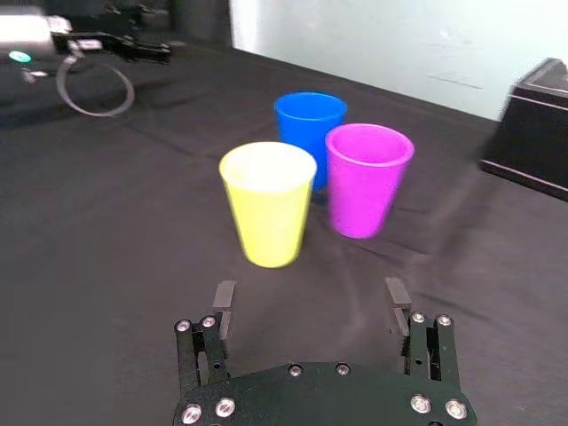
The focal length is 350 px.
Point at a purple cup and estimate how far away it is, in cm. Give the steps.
Location: (369, 155)
Edge pixels: (334, 228), (378, 126)
Span in pixels = √((378 - 334)² + (228 - 126)²) = 111 px
Real span ≈ 9.3 cm
Depth = focal length × real span / span in pixels = 350 × 9.3 / 111 = 29.3 cm
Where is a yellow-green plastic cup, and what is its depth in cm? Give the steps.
Location: (267, 177)
Edge pixels: (249, 259), (273, 142)
Span in pixels = √((273 - 249)² + (259 - 142)²) = 119 px
Real span ≈ 9.4 cm
Depth = focal length × real span / span in pixels = 350 × 9.4 / 119 = 27.6 cm
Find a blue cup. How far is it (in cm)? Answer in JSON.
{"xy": [304, 110], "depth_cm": 35.6}
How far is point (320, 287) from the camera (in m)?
0.264
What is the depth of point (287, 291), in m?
0.261
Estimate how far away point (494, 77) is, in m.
0.685
